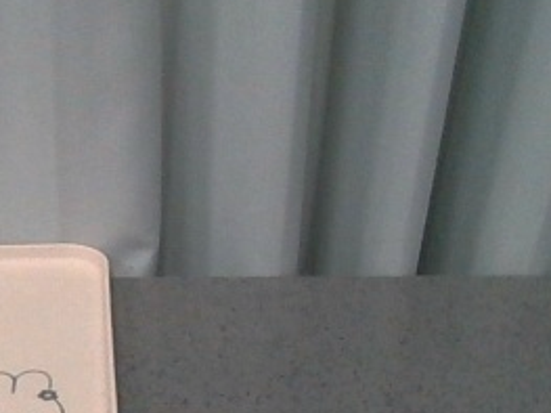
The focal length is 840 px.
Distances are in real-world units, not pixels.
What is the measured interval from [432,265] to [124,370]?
309 mm

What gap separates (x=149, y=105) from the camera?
60.6 cm

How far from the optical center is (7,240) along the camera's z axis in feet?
2.071

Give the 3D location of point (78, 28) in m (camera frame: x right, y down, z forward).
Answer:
(-0.133, -0.120, 0.572)

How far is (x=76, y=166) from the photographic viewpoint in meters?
0.613

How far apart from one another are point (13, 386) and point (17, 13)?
0.251 m

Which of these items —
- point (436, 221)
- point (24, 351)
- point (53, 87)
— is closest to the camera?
point (24, 351)

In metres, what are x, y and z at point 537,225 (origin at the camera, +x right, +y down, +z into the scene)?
(0.198, 0.017, 0.692)

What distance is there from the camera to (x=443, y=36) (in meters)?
0.626

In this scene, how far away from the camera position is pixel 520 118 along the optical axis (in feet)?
2.183

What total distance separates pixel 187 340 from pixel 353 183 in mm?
200

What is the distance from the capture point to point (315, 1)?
599 mm

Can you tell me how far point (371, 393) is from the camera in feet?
1.706

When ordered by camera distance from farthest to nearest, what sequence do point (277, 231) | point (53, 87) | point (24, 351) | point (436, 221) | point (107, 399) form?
point (436, 221) > point (277, 231) > point (53, 87) > point (24, 351) > point (107, 399)

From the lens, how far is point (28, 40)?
0.571m

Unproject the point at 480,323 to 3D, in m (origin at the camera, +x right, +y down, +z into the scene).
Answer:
(0.142, 0.084, 0.614)

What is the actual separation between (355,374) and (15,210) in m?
0.281

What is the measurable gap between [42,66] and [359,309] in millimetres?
282

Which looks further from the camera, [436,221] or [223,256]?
[436,221]

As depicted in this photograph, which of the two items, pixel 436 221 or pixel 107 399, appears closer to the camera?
pixel 107 399

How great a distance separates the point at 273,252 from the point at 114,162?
143mm

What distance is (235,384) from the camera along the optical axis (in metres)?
0.515

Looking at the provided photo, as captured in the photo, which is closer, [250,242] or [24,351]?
[24,351]
